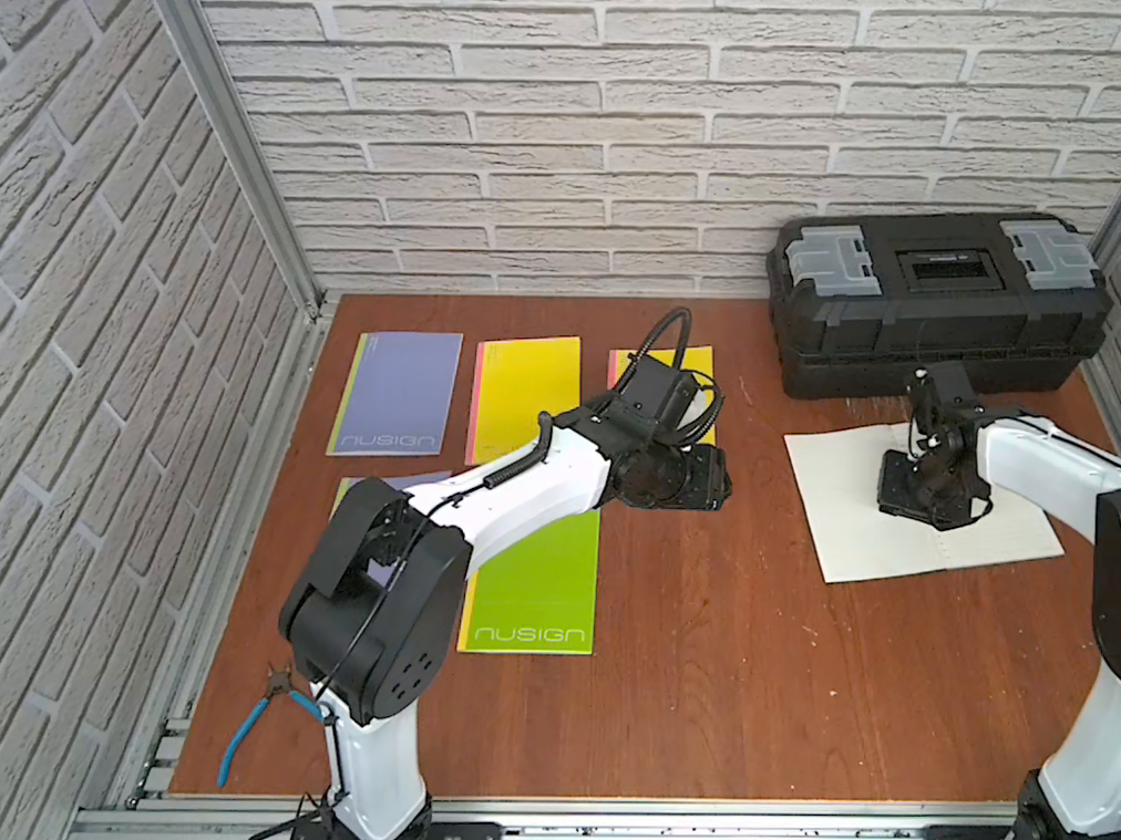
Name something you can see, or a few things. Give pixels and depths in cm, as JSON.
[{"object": "black plastic toolbox", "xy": [863, 303], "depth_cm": 99.5}]
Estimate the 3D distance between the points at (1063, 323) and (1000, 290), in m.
0.09
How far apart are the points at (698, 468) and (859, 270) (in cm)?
37.6
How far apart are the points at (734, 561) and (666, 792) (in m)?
0.27
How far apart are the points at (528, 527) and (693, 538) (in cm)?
42.2
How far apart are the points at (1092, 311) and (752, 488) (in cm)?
47.9
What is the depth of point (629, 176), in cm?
111.0
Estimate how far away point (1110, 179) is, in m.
1.10
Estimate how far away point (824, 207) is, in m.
1.15
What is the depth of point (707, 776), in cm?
81.5
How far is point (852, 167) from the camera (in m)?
1.10
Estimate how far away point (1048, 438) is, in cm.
65.5
